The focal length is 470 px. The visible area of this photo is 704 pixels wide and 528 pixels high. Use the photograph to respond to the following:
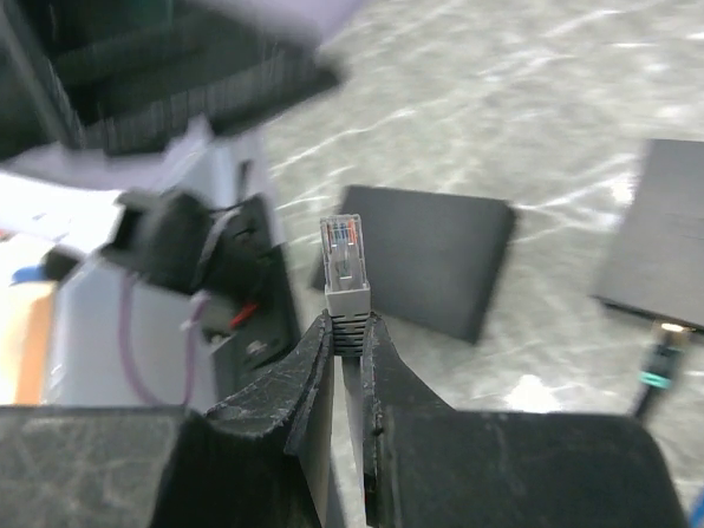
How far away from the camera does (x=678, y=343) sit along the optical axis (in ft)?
0.763

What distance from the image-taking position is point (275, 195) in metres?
0.531

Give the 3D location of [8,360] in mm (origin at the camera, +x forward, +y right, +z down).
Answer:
(1202, -878, 248)

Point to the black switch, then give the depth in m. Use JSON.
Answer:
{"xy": [685, 234], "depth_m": 0.236}

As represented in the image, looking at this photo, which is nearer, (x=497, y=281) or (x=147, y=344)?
(x=497, y=281)

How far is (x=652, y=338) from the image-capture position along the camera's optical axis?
25.3 centimetres

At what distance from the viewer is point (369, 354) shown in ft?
0.348

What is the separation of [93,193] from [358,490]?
41.8 cm

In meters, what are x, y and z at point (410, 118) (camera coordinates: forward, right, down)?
(0.431, 0.054, -0.135)

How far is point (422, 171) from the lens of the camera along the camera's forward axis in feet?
1.318

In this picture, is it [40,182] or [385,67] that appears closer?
[40,182]

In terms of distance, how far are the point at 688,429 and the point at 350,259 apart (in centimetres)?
21.4

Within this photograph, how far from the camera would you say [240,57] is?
6.32 inches

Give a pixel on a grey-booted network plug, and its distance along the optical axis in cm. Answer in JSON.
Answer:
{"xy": [344, 258], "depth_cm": 14.1}

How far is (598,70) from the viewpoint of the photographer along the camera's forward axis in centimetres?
32.5

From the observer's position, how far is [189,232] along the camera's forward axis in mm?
393

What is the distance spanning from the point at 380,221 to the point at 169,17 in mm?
242

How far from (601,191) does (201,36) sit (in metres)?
0.256

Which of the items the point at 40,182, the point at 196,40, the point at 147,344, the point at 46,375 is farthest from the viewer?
the point at 46,375
